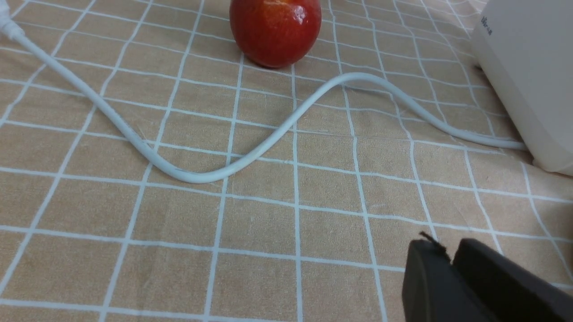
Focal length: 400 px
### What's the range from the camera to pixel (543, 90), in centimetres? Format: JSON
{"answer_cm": 34.2}

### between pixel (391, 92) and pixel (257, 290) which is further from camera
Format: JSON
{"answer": "pixel (391, 92)"}

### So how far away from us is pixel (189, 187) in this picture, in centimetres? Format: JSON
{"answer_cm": 25.6}

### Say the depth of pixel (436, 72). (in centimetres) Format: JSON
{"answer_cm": 44.0}

